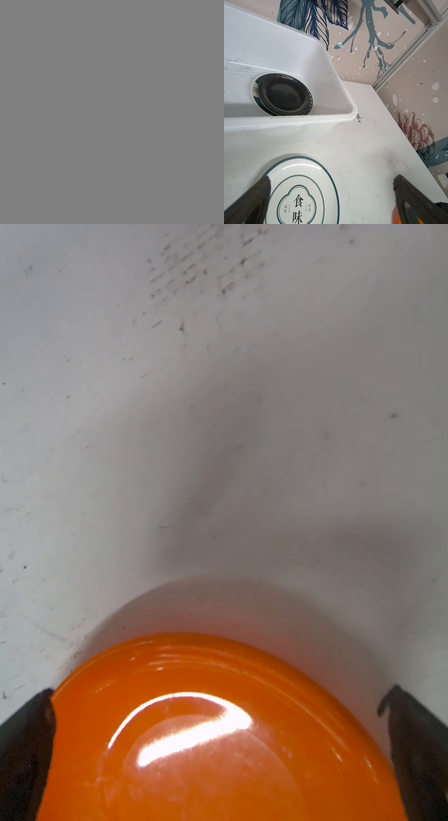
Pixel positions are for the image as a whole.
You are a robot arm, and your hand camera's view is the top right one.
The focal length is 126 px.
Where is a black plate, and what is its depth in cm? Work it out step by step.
Pixel: (285, 94)
Endpoints: (256, 94), (311, 94)
Apparent size = 311 - 256 = 55 px
True size ≈ 16.1 cm
Depth = focal length * true size / apparent size = 126 * 16.1 / 55 = 36.9 cm
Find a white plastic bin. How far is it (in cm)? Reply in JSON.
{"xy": [250, 124], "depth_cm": 16.4}
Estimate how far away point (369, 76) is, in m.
0.768
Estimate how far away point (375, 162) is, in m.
0.441
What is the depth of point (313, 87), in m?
0.451
